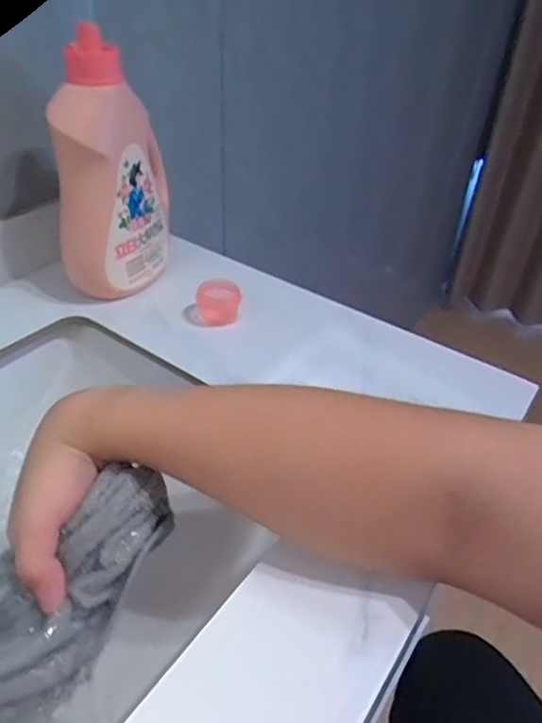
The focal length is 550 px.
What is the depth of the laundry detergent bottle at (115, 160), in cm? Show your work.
Edges: (88, 21), (118, 299)
True size ~ 26.2 cm
Size in the image = sqrt((118 - 88)**2 + (299 - 21)**2) = 280 px
Depth = focal length * true size / size in the image = 550 * 26.2 / 280 = 51.5 cm
